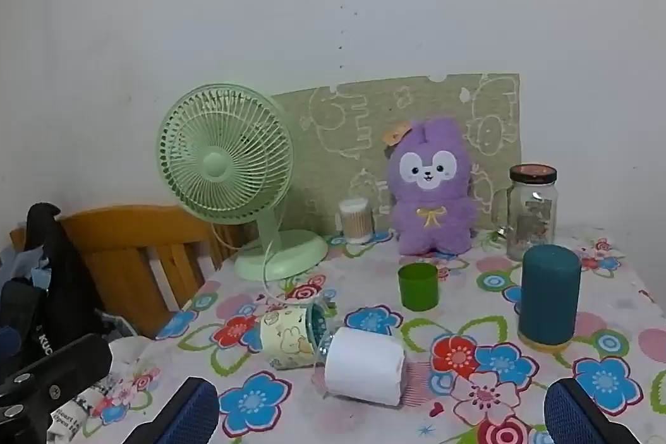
Prompt: After turning the printed photo 360 degrees, which side of the green cup is the mint-green desk fan on, left or right?
1: right
2: left
Response: 2

Prompt: Would you be wrong to say the mint-green desk fan is in neither the centre nor the left of the picture?
1: yes
2: no
Response: 1

